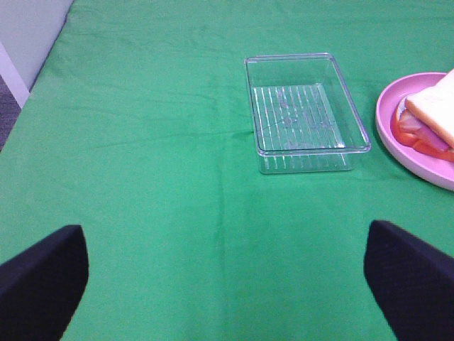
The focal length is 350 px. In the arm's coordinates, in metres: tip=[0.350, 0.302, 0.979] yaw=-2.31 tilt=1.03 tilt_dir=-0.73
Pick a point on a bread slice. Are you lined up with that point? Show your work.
Bread slice: pixel (430, 104)
Spot straight below the gripper: below the picture
Gap right in the picture ≈ 0.257 m
Gap up in the picture ≈ 0.270 m
Picture right, in the arm's axes = (cos(yaw), sin(yaw)) = (cos(-2.31), sin(-2.31)) = (-0.674, -0.739)
Picture up, in the arm's axes = (-sin(yaw), cos(yaw)) = (0.739, -0.674)
Move = gap right × picture right + gap up × picture up = 0.257 × (-0.674, -0.739) + 0.270 × (0.739, -0.674) = (0.026, -0.372) m
New position = tip + move = (0.350, 0.302) + (0.026, -0.372) = (0.376, -0.070) m
Distance to move = √(0.026² + (-0.372)²) = 0.373 m
Lined up (within 0.02 m)? 0.373 ≥ 0.02, so no
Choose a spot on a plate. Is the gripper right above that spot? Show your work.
Plate: pixel (437, 170)
Spot straight below the gripper: below the picture
Gap right in the picture ≈ 0.266 m
Gap up in the picture ≈ 0.206 m
Picture right, in the arm's axes = (cos(yaw), sin(yaw)) = (cos(-2.31), sin(-2.31)) = (-0.674, -0.739)
Picture up, in the arm's axes = (-sin(yaw), cos(yaw)) = (0.739, -0.674)
Move = gap right × picture right + gap up × picture up = 0.266 × (-0.674, -0.739) + 0.206 × (0.739, -0.674) = (-0.027, -0.335) m
New position = tip + move = (0.350, 0.302) + (-0.027, -0.335) = (0.323, -0.033) m
Distance to move = √((-0.027)² + (-0.335)²) = 0.336 m
Lined up (within 0.02 m)? 0.336 ≥ 0.02, so no
